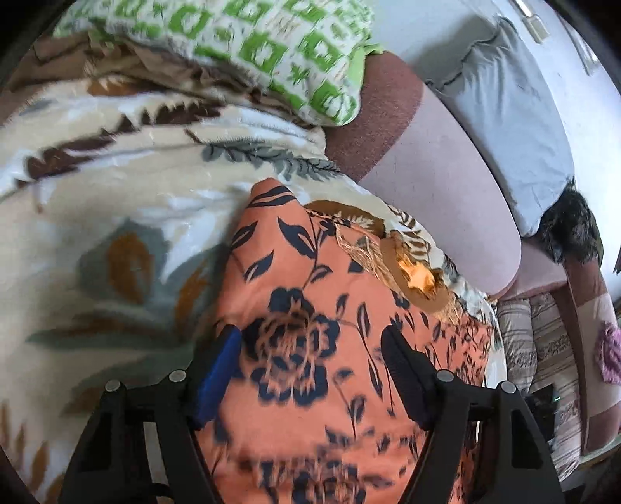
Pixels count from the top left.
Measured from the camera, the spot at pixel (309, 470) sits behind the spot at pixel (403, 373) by 0.8 inches.
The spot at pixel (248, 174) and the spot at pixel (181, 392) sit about 7.0 inches from each other.
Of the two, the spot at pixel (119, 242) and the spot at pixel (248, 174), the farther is the spot at pixel (248, 174).
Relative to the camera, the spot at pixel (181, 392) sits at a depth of 2.5 inches.
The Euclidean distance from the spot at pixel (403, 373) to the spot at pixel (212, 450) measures 4.0 inches.
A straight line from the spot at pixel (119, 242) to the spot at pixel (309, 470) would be 7.2 inches long.
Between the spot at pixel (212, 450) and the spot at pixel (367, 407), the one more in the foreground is the spot at pixel (212, 450).
